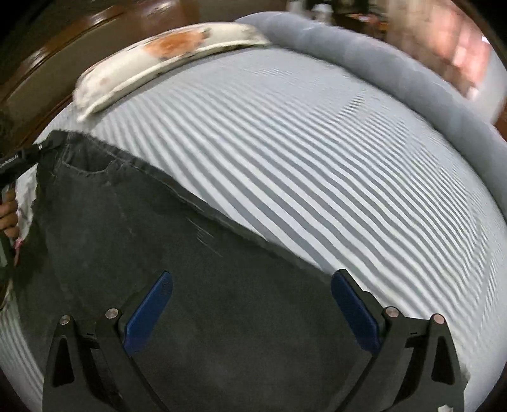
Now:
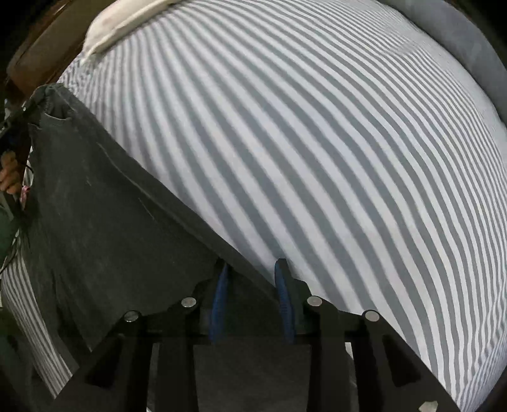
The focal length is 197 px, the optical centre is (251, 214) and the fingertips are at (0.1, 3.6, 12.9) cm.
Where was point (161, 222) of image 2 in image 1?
[227, 256]
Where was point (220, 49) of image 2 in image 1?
[227, 123]
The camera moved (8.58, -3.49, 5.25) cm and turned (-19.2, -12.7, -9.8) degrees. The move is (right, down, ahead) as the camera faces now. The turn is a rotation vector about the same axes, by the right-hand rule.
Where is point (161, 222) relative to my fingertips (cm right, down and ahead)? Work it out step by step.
Match in image 1: (227, 256)
Lens distortion: small
Without the rotation = (227, 256) rotated by (19.2, 12.7, 9.8) degrees = (270, 188)
Disparity in x = 270 - 161 = 109 px
Pixels from centre = 270 - 251 = 19 px
Depth = (focal length · move right - pixels from centre · move ahead) / disparity = (197 · 8.58 - 19 · 5.25) / 109 = (1690.26 - 99.75) / 109 = 1590.51 / 109 = 14.6 cm
Right of the camera ≈ -7.3 cm
Down from the camera ≈ 0.6 cm
From the fingertips = (right, down, depth) - fingertips = (-7.3, 0.6, 14.6) - (0.1, 3.6, 12.9) = (-7.4, -3.0, 1.7) cm
Between the fingers? no
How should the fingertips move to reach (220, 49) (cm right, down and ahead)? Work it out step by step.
Match in image 1: (227, 123)
Lens distortion: too large to triangulate
Depth ≈ 16.1 cm
Right of the camera ≈ -3.6 cm
Down from the camera ≈ -18.6 cm
From the fingertips = (right, down, depth) - fingertips = (-3.6, -18.6, 16.1) - (0.1, 3.6, 12.9) = (-3.7, -22.2, 3.2) cm
Between the fingers? no
